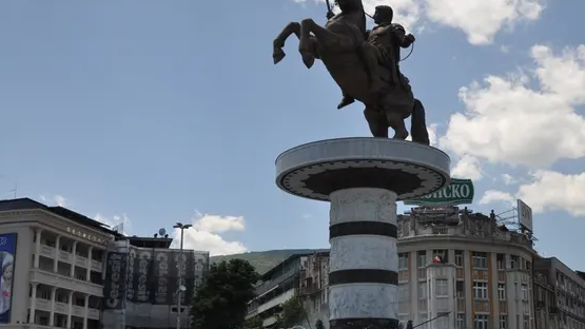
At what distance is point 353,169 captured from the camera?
2787cm

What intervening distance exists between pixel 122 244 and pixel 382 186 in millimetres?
55684

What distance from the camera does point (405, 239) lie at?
6777 cm

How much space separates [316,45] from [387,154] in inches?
184

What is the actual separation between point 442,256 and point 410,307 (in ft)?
16.1

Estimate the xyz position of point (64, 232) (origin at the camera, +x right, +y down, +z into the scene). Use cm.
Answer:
(-1964, 590, 7232)

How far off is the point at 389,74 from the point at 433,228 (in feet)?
131

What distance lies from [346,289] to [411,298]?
40547 millimetres

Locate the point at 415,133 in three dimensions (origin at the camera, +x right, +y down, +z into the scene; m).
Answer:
(4.59, -1.16, 30.37)

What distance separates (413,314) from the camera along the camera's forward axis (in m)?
66.4

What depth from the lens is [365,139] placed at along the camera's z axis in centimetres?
2697

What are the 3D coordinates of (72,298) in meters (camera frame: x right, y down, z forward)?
(-19.32, 11.83, 73.34)

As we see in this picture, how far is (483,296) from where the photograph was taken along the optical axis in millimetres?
66863

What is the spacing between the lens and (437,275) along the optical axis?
216ft

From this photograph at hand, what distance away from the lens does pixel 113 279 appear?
78.3 meters

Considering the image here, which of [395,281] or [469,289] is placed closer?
[395,281]

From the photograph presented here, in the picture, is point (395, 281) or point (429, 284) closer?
point (395, 281)

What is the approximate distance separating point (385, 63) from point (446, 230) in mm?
40113

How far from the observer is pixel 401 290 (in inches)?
2645

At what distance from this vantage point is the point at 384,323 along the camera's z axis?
2709 cm

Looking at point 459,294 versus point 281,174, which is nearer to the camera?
point 281,174
